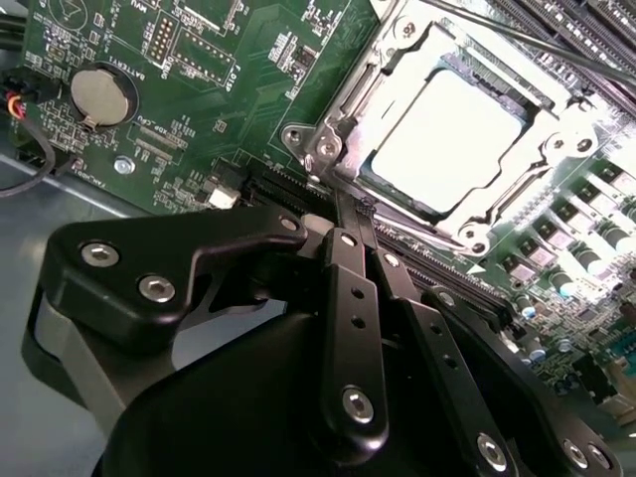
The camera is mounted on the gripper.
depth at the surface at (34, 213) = 5.7 inches.
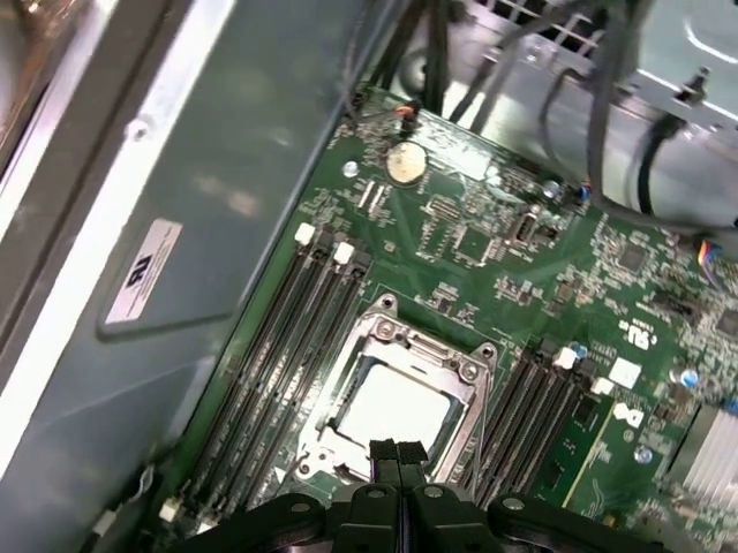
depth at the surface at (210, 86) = 4.2 inches.
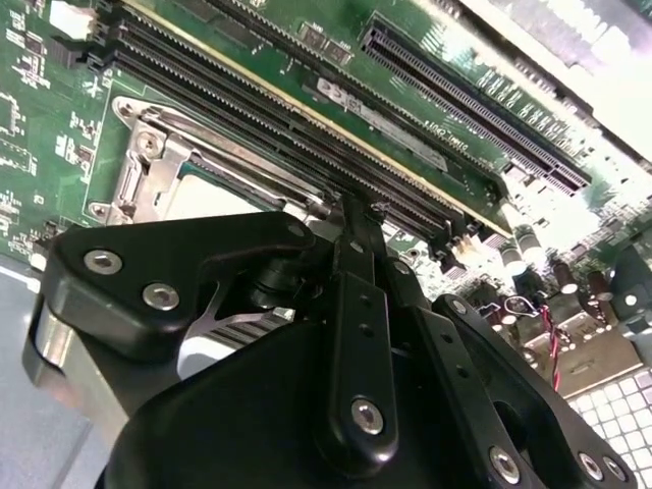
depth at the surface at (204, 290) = 3.6 inches.
